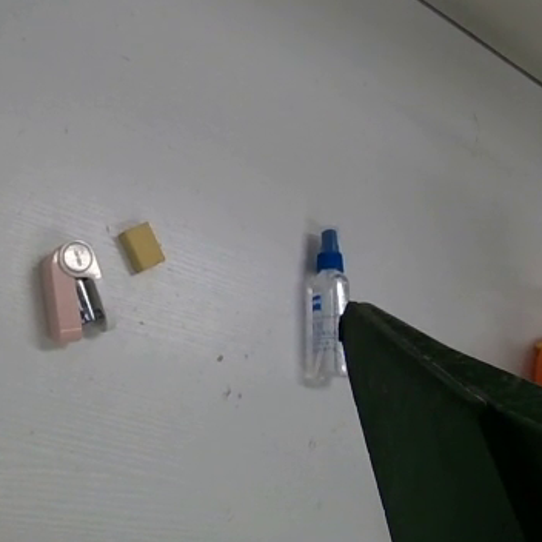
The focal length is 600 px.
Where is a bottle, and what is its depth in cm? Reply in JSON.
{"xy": [322, 319], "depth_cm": 50.0}
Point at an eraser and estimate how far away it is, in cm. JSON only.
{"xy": [140, 244], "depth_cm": 44.1}
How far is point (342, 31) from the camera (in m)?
0.634
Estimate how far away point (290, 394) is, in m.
0.487
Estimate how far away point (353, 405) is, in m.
0.516
